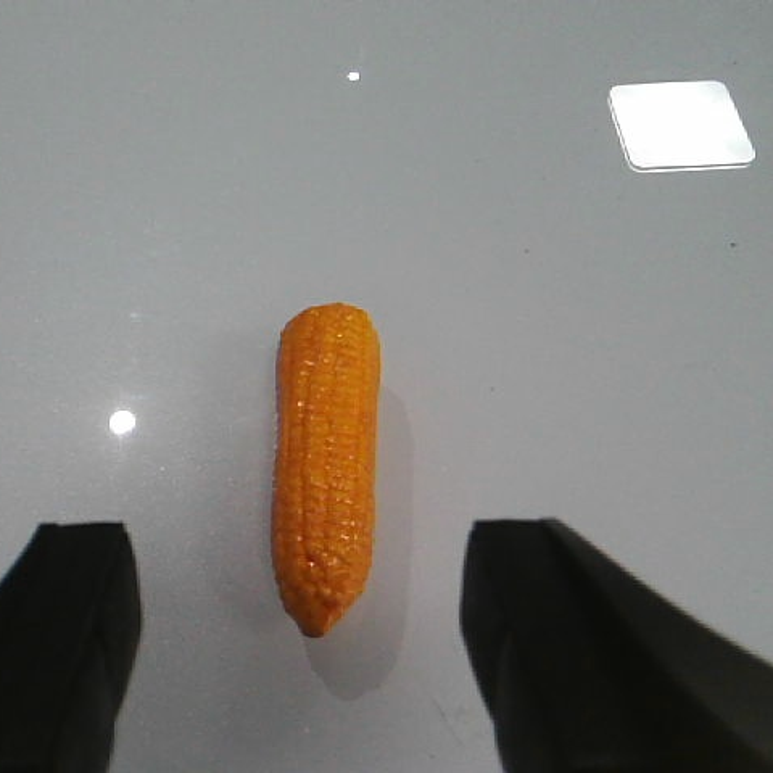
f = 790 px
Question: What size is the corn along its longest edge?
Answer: about 13.1 cm

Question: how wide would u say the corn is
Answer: about 3.7 cm

